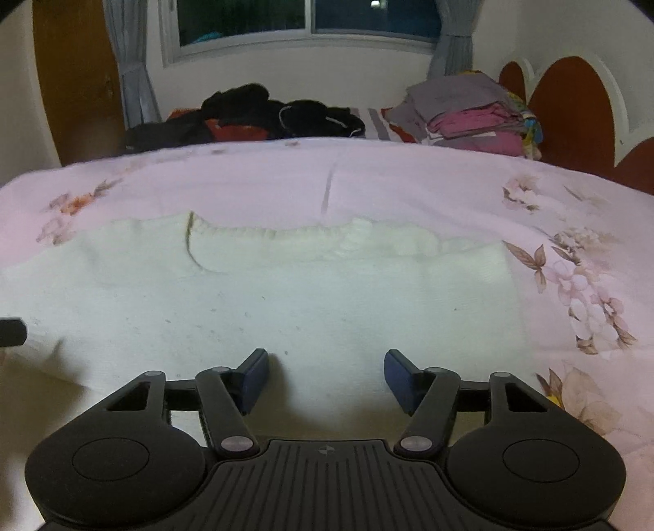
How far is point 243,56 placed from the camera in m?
1.341

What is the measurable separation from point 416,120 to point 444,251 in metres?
1.226

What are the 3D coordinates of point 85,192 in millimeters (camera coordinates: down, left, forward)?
(-124, 330, 313)

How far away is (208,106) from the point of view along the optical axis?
113.7 cm

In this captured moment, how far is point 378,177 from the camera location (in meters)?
0.309

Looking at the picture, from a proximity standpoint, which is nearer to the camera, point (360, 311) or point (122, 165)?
point (360, 311)

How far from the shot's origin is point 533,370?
0.151 meters

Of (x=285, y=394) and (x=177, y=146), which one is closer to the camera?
(x=285, y=394)

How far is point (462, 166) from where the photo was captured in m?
0.340

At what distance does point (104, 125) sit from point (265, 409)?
7.507 ft

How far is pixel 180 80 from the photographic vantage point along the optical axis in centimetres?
139.1

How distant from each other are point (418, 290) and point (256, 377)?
0.413 ft

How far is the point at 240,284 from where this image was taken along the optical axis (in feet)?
0.659

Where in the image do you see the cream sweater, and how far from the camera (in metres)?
(286, 294), 0.195 metres

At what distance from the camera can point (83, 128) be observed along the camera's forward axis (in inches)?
57.52

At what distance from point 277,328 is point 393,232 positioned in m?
0.123

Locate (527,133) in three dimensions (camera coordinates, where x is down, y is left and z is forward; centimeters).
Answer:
(-62.4, -85.5, 95.4)

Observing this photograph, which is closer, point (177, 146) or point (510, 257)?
point (510, 257)
